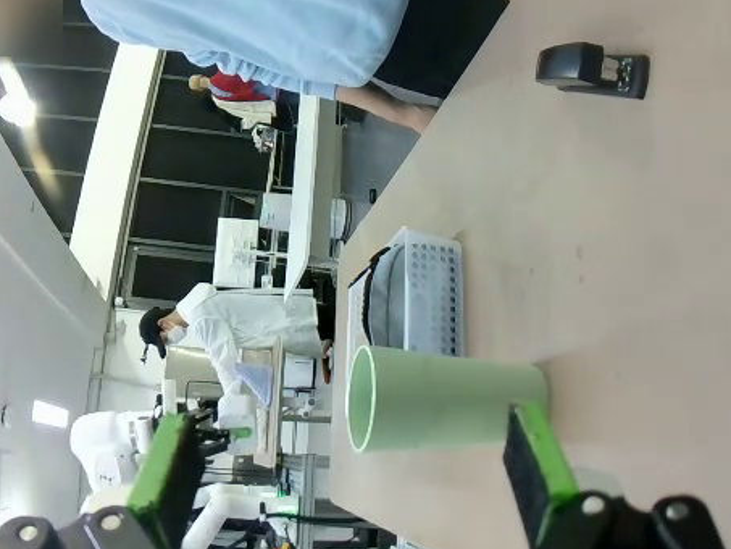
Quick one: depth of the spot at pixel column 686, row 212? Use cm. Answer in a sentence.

I'd say 33.3cm.

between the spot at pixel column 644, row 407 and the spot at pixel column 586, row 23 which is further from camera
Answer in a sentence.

The spot at pixel column 586, row 23 lies farther out.

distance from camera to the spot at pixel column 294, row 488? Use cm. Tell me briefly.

Roughly 258.7cm.

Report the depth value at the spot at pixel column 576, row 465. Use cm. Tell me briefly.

42.2cm, roughly.

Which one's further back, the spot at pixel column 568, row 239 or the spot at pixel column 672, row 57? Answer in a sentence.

The spot at pixel column 568, row 239 is more distant.

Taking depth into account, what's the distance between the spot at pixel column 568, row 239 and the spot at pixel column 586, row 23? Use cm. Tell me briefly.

Around 18.7cm.

